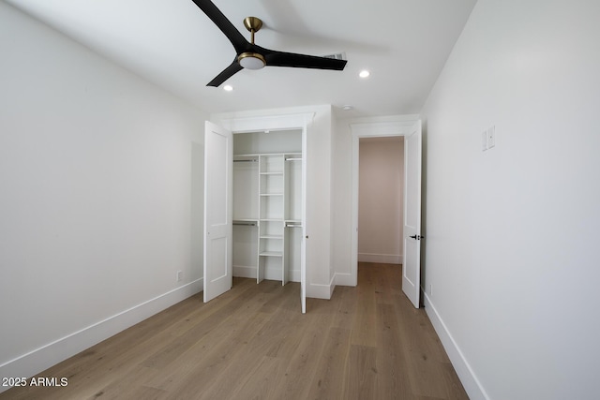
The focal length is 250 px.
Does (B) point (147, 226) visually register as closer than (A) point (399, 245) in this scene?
Yes

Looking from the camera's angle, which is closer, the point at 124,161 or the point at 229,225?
the point at 124,161

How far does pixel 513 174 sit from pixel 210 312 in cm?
307

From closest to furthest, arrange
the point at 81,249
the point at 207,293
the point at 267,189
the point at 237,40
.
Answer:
the point at 237,40 → the point at 81,249 → the point at 207,293 → the point at 267,189

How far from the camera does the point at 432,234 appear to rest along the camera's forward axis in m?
2.80

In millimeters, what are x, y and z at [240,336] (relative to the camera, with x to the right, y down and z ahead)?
(-575, 1322, 2445)

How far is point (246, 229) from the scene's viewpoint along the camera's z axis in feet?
14.4

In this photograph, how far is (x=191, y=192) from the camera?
3.49 m

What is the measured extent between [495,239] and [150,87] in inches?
136

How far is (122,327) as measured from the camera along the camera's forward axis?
251 centimetres

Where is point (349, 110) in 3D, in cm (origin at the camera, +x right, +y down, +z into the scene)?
(70, -127, 358)

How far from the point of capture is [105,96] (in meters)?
2.37

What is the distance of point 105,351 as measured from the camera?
7.11ft

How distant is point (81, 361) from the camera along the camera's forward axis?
6.66 ft

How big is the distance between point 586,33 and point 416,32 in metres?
1.38

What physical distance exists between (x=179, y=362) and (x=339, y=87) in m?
3.07

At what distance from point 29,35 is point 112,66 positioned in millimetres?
621

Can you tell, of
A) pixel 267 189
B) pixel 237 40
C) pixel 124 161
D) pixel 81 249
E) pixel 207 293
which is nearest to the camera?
pixel 237 40

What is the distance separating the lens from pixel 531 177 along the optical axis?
1074mm

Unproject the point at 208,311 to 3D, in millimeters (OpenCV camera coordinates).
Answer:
(-1078, 1315, 2986)

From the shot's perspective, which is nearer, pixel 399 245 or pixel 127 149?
pixel 127 149

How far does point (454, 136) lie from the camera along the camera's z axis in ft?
7.00

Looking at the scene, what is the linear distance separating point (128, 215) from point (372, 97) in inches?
121
